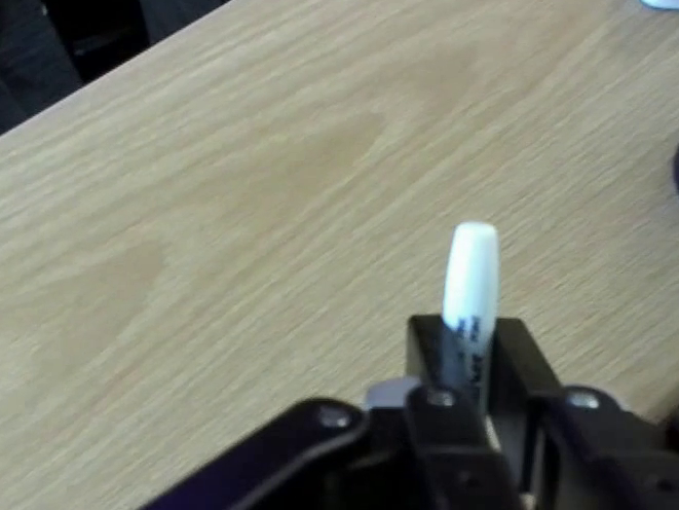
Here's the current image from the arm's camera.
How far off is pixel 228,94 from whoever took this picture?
about 37.6 cm
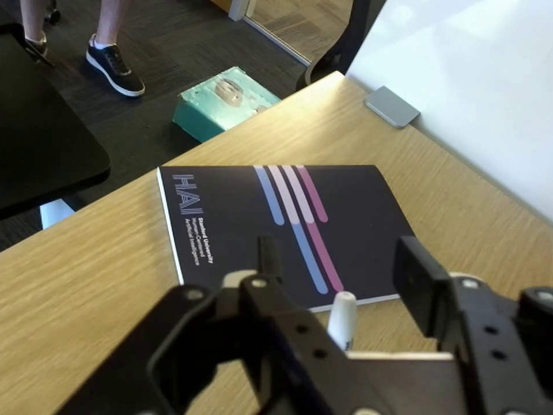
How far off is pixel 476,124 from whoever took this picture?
about 48.5 cm
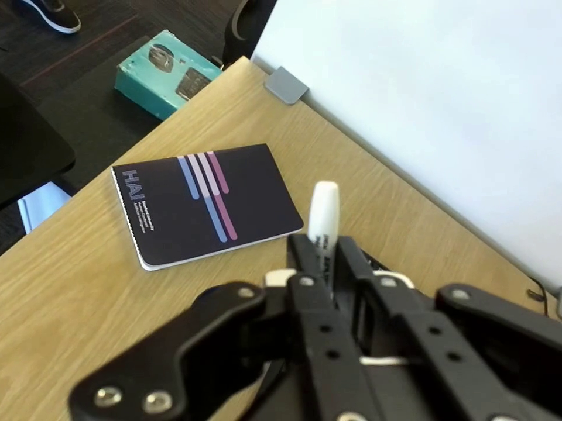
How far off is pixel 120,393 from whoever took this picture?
about 8.1 cm
